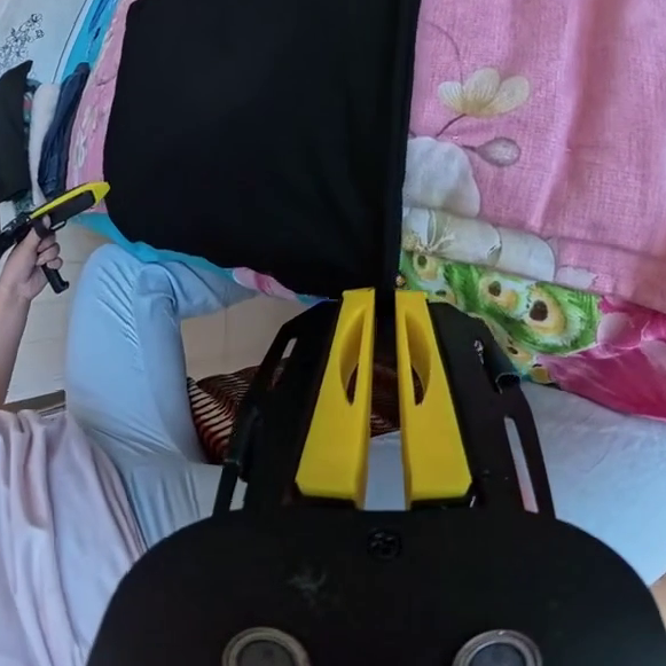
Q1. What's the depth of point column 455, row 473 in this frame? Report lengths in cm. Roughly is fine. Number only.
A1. 6

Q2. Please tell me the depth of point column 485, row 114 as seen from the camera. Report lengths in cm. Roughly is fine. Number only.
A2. 10

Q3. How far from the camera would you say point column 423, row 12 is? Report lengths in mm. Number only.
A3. 105

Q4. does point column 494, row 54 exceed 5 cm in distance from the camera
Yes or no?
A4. Yes.

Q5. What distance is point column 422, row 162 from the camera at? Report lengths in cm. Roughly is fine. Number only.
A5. 13

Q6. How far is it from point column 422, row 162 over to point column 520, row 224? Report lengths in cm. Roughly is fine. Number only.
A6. 5

